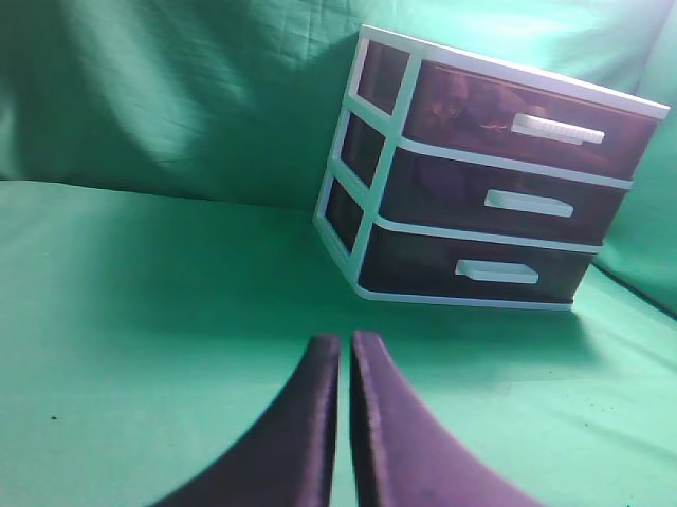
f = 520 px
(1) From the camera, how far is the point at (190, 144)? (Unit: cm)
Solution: 71.6
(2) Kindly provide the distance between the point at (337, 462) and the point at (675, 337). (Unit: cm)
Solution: 59.4
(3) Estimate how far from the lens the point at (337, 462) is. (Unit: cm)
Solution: 38.7
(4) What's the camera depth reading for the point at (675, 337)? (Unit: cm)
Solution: 74.1
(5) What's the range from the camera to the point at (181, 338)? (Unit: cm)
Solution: 47.0
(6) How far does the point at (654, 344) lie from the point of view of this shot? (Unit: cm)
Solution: 70.3
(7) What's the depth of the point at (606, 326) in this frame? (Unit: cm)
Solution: 71.5
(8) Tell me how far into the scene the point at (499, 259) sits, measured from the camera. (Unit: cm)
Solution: 65.0
